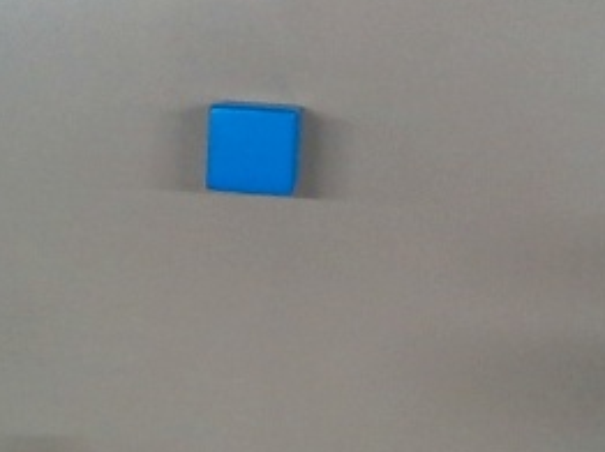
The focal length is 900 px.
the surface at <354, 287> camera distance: 22.8 inches
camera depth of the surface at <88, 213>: 22.8 inches
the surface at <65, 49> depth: 21.9 inches
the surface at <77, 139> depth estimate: 22.4 inches
